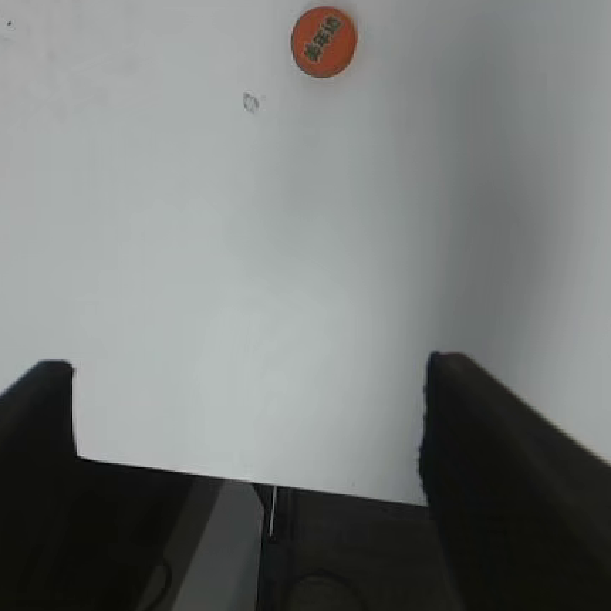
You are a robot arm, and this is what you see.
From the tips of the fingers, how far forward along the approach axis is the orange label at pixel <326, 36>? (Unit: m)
0.219
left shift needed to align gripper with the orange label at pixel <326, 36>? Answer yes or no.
no
